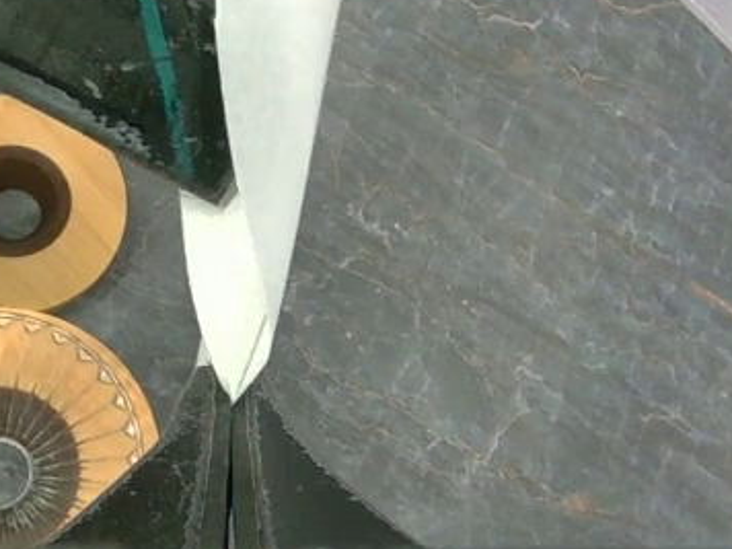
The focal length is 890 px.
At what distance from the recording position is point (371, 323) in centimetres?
52.3

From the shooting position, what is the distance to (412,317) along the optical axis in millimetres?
534

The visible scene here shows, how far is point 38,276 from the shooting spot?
0.436 m

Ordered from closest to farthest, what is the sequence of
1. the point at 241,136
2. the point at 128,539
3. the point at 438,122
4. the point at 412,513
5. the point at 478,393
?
the point at 128,539, the point at 241,136, the point at 412,513, the point at 478,393, the point at 438,122

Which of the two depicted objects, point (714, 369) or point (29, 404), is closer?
point (29, 404)

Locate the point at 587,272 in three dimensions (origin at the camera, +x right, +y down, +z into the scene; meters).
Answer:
(0.137, -0.001, 0.584)

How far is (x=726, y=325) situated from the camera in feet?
2.006

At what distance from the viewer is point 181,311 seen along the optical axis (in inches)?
19.10

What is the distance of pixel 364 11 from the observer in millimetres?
573

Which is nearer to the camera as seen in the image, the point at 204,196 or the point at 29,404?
the point at 204,196

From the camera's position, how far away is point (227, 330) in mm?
130

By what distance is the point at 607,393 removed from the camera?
567mm

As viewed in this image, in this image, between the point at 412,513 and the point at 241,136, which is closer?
the point at 241,136

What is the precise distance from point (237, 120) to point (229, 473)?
0.049 meters

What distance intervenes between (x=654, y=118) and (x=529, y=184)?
4.48 inches

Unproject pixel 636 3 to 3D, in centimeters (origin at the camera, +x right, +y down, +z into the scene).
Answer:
(18.6, -19.0, 65.2)

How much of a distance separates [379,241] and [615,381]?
0.564 ft

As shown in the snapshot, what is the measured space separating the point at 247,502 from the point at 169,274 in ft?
1.340

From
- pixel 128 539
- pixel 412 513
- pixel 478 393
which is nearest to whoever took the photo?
pixel 128 539

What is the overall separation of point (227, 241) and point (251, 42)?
2.8cm

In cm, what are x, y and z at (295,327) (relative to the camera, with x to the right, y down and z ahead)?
(-4.2, 3.1, 50.6)

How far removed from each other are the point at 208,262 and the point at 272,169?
0.055 ft

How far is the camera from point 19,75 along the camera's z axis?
0.110 meters
